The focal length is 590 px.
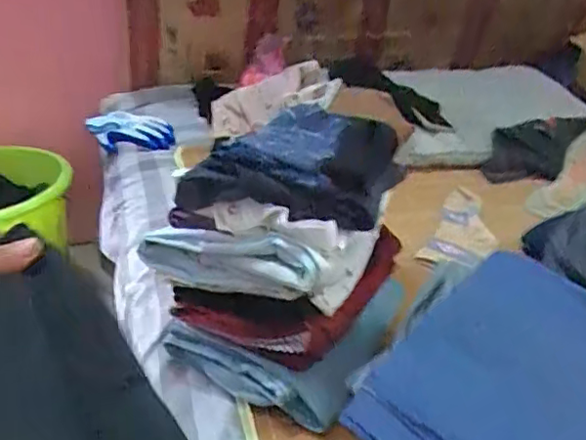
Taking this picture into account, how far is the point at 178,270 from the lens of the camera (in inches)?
24.81

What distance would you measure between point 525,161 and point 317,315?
0.73m

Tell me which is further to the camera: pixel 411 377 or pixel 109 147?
pixel 109 147

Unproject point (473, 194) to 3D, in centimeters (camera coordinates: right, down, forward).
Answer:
(32.4, -4.7, 107.3)

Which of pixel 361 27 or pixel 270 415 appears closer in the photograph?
pixel 270 415

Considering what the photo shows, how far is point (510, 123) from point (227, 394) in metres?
0.89

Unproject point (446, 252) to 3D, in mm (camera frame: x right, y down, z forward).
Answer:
(231, 49, 892)

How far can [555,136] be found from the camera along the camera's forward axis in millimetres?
1157

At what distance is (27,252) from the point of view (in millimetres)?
428

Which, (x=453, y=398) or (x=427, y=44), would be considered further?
(x=427, y=44)

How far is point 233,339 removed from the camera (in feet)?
2.06

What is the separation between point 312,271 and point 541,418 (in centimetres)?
26.8

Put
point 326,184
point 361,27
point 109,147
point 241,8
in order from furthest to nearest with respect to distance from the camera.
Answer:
point 241,8
point 361,27
point 109,147
point 326,184

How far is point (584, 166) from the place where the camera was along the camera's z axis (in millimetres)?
1099

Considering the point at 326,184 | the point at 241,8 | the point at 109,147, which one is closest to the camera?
the point at 326,184

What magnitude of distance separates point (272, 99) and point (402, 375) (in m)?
0.79

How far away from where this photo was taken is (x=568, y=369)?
1.937 feet

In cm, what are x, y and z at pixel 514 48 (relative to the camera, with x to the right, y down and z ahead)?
(59.2, -45.9, 159.9)

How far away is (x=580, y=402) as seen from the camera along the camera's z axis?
582 mm

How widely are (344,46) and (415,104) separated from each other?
0.32 metres

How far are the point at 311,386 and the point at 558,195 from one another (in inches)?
27.97

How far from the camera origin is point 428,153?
115.6 centimetres

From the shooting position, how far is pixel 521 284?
23.75 inches
